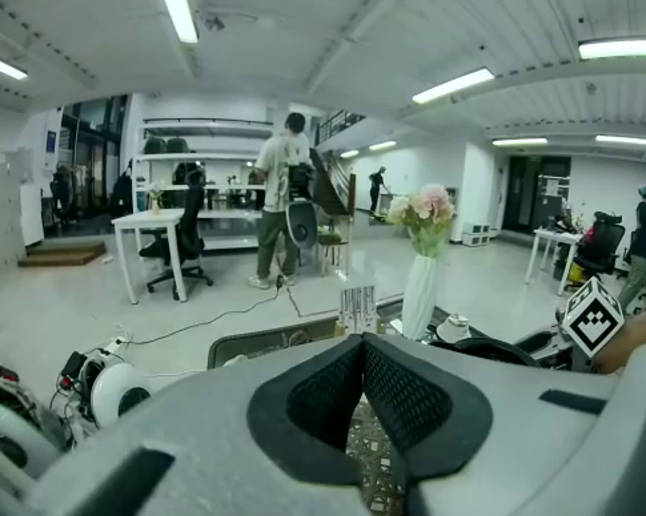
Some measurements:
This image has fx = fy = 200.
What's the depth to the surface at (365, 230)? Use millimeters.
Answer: 4216 mm
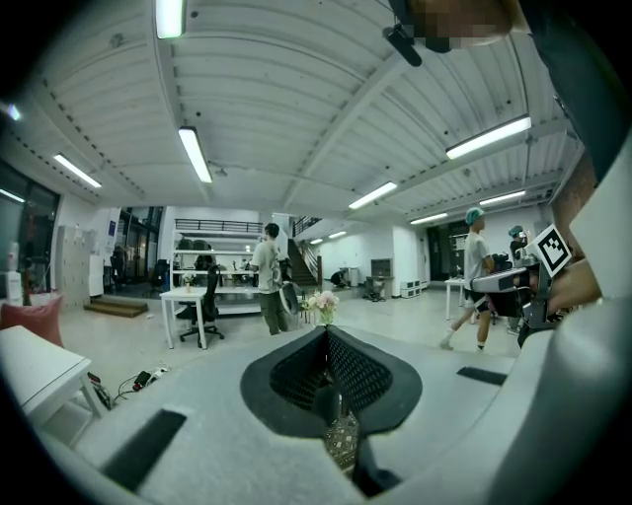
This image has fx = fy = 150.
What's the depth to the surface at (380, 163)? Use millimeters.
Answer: 2281 mm
